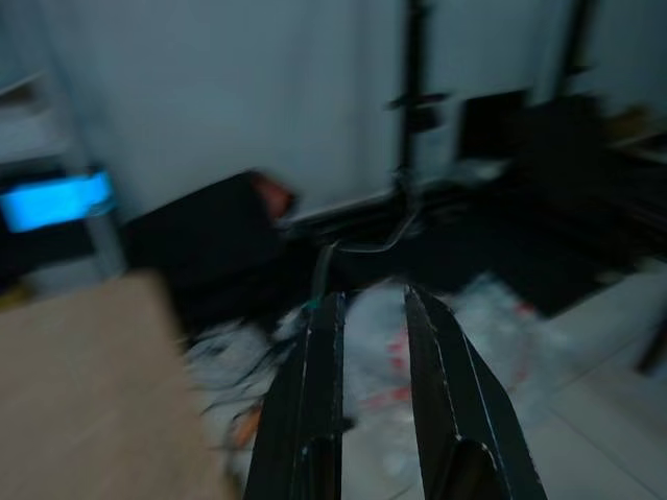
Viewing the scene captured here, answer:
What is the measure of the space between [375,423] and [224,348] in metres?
0.436

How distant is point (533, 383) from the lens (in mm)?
953

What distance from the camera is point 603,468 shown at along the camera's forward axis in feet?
2.865

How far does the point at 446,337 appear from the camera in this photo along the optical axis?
0.289 feet

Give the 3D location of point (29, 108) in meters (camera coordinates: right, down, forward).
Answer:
(-0.653, -0.305, 0.915)

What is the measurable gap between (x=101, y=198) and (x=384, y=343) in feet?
2.591

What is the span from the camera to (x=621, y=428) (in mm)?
939

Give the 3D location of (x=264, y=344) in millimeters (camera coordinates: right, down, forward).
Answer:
(-180, 249, 1119)

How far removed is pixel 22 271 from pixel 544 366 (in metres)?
1.261

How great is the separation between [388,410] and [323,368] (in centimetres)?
93.5

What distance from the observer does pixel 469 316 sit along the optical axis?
2.920 feet

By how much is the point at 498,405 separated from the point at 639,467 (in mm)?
1092

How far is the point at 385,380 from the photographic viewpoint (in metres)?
0.961

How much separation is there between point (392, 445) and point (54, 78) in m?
1.153

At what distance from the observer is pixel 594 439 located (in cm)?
91.8

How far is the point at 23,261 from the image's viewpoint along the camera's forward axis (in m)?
1.004

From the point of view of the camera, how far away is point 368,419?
0.940 metres

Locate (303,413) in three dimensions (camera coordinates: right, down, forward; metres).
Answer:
(-0.005, 0.027, 0.069)
